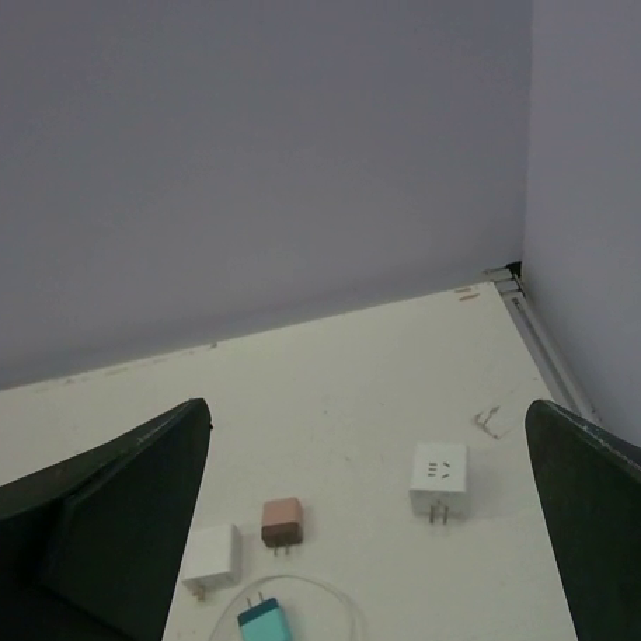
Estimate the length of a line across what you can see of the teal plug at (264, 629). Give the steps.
Real span ≈ 4.3 cm
Edges: (243, 637), (287, 622)
Span in pixels = sqrt((287 - 243)^2 + (637 - 622)^2) = 46 px
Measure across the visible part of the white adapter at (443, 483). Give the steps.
Real span ≈ 5.6 cm
Edges: (411, 483), (467, 483)
Span in pixels = 467 - 411 = 56 px
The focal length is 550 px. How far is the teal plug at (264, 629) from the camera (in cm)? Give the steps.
Depth = focal length * real span / span in pixels = 550 * 4.3 / 46 = 51.4 cm
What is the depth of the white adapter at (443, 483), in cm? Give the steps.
Depth = focal length * real span / span in pixels = 550 * 5.6 / 56 = 55.0 cm
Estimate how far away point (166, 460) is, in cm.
11.9
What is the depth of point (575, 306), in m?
0.712
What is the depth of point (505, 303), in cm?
82.5
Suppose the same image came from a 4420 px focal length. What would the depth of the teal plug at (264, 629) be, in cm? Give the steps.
Depth = focal length * real span / span in pixels = 4420 * 4.3 / 46 = 413.2 cm
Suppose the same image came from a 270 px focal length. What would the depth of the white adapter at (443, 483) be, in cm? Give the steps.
Depth = focal length * real span / span in pixels = 270 * 5.6 / 56 = 27.0 cm
